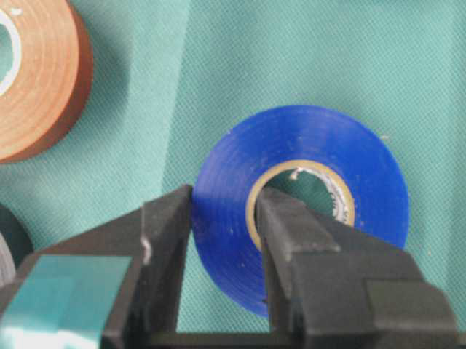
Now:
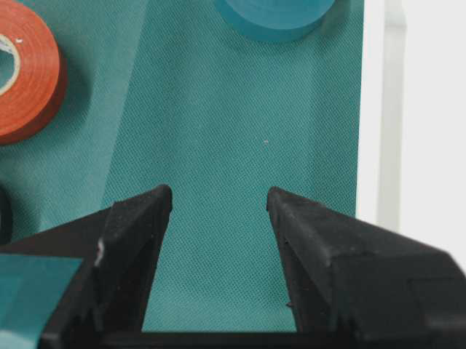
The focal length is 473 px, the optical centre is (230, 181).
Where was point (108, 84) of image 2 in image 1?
[151, 64]
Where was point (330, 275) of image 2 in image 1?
on the gripper
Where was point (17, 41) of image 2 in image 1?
[13, 12]
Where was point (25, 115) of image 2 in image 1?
[36, 125]
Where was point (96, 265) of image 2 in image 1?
on the gripper
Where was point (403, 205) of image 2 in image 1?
out of view
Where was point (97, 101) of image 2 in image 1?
[138, 90]
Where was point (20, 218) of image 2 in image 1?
hidden
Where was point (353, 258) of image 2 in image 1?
on the gripper
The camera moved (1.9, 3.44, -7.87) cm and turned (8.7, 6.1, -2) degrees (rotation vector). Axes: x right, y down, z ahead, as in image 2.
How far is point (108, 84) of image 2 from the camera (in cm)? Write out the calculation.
In image 1: (151, 64)
Lens distortion: small
Corrected for the turn = (151, 64) rotated by (-8.7, -6.1, 2) degrees = (104, 133)
Parallax in y = 133 - 84 = 49 px
Pixels from centre = 133 - 181 = -48 px
Depth = (focal length * move down - pixels from centre * move ahead) / parallax = (473 * 3.44 - (-48) * (-7.87)) / 49 = (1627.12 - 377.76) / 49 = 1249.36 / 49 = 25.5 cm
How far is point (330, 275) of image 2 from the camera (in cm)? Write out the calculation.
In image 1: it moves with the camera, so can't triangulate
Depth: about 9.3 cm
